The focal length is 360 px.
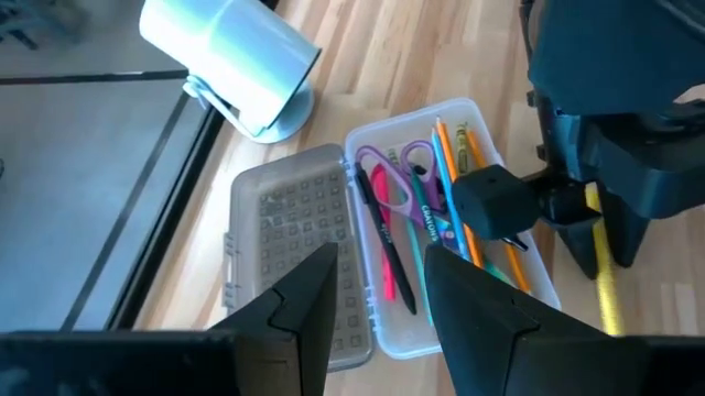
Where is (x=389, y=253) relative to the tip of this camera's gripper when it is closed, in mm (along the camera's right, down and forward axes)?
(21, 28, 211)

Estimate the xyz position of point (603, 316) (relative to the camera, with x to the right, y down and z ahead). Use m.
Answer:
(0.182, 0.085, 0.259)

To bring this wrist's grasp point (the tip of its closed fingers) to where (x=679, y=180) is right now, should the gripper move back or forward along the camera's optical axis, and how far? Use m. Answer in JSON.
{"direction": "forward", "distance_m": 0.052}

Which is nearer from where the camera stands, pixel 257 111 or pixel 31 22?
pixel 257 111

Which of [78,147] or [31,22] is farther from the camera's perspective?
[31,22]

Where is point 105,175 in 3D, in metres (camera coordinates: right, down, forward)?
(-1.508, -0.155, 2.135)

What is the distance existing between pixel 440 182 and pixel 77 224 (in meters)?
2.374

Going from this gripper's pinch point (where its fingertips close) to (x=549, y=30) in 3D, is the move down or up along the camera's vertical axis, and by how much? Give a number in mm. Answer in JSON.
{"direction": "up", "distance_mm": 90}

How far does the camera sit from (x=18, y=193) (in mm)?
2349

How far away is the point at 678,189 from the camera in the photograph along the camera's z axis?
0.164 m

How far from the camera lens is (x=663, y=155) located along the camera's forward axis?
16.9cm

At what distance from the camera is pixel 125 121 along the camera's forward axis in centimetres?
231.5

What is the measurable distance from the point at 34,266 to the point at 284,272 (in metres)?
2.370

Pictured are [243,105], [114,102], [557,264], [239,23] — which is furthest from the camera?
[114,102]

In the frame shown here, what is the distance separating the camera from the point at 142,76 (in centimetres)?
250.1

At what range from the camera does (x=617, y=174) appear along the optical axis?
7.39 inches

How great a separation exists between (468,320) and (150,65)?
303.2cm

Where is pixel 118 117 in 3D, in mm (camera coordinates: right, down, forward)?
(-1582, -562, 2364)

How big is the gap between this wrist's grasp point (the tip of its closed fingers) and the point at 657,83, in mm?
135

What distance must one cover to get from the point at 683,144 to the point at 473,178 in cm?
11.3

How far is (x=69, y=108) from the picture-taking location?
2.625 m

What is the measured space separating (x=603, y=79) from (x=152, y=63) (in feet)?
9.783

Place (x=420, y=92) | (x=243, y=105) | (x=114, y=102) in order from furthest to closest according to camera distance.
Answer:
(x=114, y=102) → (x=420, y=92) → (x=243, y=105)

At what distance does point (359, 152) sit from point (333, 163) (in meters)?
0.038

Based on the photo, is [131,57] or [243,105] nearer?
[243,105]

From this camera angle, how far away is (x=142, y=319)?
38.9 cm

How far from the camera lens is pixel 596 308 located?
26.3cm
